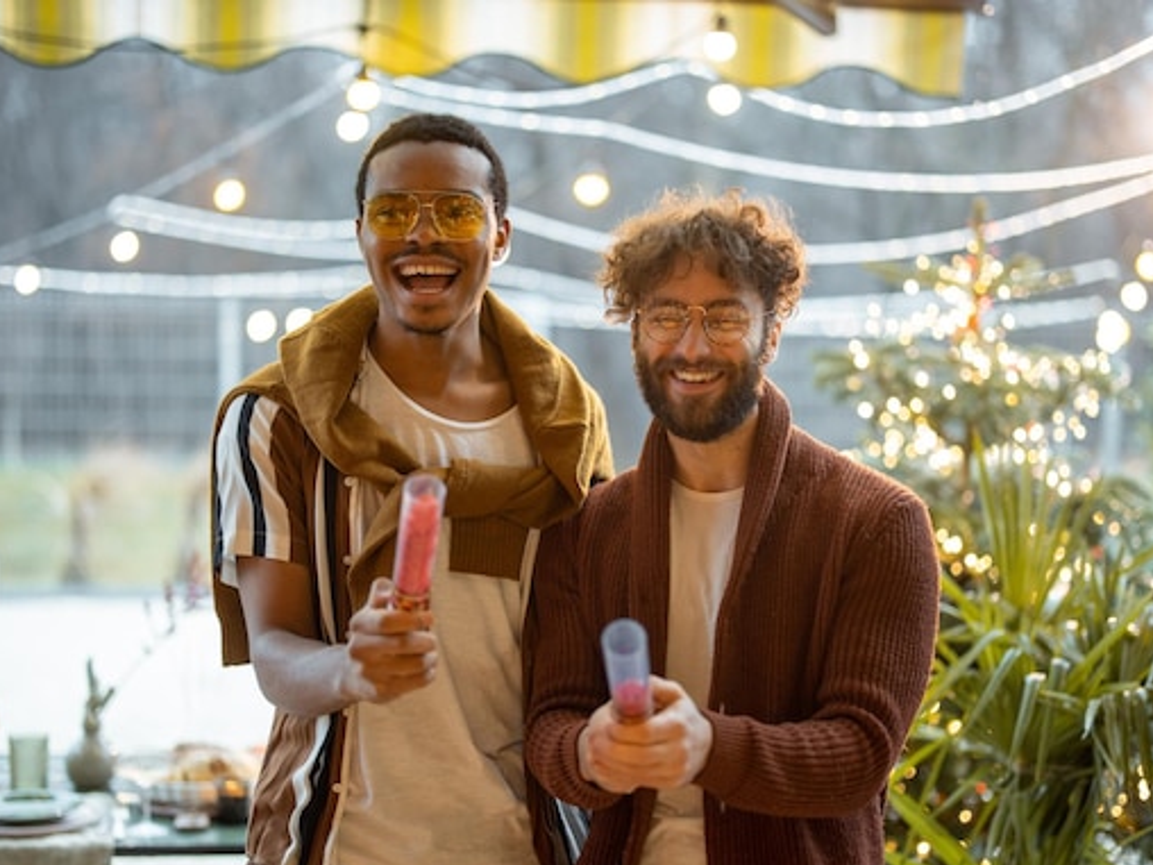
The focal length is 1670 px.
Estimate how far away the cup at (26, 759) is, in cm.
368.4
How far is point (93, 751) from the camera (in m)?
3.834
